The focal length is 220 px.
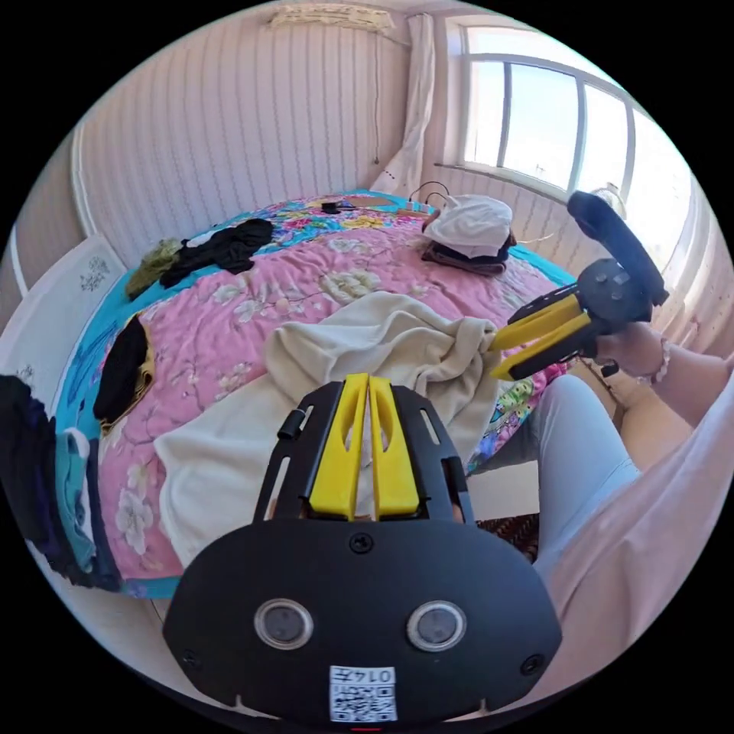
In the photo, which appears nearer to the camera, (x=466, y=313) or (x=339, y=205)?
(x=466, y=313)

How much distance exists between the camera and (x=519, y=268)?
0.715 metres

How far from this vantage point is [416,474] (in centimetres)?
7.0

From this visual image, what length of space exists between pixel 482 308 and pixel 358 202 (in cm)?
138.9

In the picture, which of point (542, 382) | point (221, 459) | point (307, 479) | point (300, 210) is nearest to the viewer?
point (307, 479)

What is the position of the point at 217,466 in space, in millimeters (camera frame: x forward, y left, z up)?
(254, 221, -133)

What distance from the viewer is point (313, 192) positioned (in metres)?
1.533

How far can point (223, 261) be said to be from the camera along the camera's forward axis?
0.705 meters

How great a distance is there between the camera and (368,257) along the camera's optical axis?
2.211 ft

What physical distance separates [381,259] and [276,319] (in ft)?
1.339

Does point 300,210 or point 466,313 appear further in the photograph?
point 300,210

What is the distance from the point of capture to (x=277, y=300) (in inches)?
21.60

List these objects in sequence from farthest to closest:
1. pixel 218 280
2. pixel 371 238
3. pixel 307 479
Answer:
pixel 371 238 > pixel 218 280 > pixel 307 479

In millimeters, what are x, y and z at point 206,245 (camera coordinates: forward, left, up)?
(835, 872, 703)

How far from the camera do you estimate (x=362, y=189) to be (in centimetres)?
168.7

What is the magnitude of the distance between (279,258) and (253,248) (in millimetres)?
243

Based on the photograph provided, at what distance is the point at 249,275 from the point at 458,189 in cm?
180.7

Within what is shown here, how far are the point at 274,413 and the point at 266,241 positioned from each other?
935 mm

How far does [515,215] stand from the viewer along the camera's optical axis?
3.759 ft

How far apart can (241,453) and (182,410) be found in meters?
0.203

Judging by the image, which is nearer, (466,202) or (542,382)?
(542,382)

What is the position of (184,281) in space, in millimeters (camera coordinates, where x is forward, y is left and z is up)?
(674, 796, 405)

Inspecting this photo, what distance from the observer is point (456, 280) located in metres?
0.602
